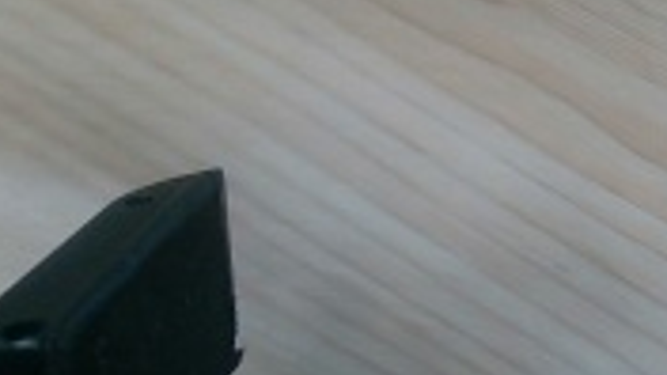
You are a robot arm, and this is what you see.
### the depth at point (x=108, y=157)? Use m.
0.143 m.

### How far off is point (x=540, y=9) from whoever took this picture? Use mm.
About 173 mm from the camera.

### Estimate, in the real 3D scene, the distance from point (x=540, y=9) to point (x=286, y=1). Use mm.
~54 mm

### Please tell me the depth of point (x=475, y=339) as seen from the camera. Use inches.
Its depth is about 5.3 in.

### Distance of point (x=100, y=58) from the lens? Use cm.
I'd estimate 15.2 cm.

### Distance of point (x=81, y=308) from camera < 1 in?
No.

